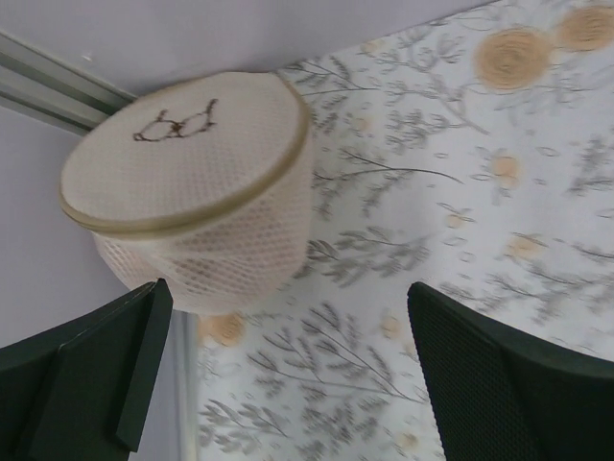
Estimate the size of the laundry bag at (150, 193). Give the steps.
Physical size: about 14.5 cm
Edge pixels: (60, 193), (311, 193)
Size in the image = 311 - 60 = 251 px
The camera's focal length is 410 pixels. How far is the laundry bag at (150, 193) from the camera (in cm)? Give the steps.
Depth = focal length * physical size / size in the image = 410 * 14.5 / 251 = 23.7 cm
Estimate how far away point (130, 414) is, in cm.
11.4
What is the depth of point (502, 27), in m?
0.245
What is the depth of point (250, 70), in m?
0.312
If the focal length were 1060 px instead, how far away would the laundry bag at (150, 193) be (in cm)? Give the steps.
Depth = focal length * physical size / size in the image = 1060 * 14.5 / 251 = 61.2 cm
